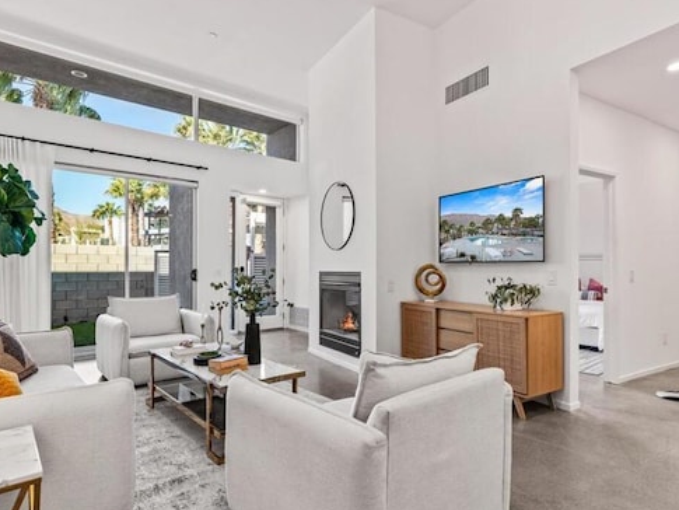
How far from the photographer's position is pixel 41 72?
5095 millimetres

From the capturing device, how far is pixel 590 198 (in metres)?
6.86

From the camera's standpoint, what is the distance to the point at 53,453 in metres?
1.66

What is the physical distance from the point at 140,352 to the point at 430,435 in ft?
10.6

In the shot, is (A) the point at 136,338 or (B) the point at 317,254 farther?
(B) the point at 317,254

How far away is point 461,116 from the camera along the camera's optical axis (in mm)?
4465

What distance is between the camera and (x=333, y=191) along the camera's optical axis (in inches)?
208

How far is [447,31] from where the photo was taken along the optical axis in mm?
4705

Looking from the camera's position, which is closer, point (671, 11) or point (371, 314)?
point (671, 11)

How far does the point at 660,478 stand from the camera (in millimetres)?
2234

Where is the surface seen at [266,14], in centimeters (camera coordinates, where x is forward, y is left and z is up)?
(464, 77, 255)

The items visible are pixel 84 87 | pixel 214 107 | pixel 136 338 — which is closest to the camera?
pixel 136 338

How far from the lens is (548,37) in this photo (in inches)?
142

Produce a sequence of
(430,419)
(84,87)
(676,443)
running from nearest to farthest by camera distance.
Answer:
1. (430,419)
2. (676,443)
3. (84,87)

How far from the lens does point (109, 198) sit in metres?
5.57

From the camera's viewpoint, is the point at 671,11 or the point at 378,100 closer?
the point at 671,11

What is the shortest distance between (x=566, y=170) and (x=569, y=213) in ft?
1.16

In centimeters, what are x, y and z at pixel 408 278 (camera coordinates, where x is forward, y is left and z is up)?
(460, -75, -26)

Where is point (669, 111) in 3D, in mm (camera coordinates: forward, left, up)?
(4289, -3399, 1471)

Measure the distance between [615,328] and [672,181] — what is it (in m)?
2.03

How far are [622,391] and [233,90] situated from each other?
616cm

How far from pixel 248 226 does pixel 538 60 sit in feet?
16.6

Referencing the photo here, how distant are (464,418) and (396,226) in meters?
3.12
